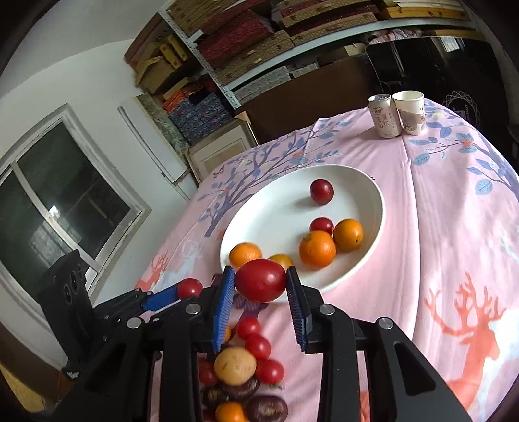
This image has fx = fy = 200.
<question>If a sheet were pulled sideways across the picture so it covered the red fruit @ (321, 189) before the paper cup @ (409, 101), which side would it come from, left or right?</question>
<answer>left</answer>
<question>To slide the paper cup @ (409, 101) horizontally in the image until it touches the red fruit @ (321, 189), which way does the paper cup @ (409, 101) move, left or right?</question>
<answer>left</answer>
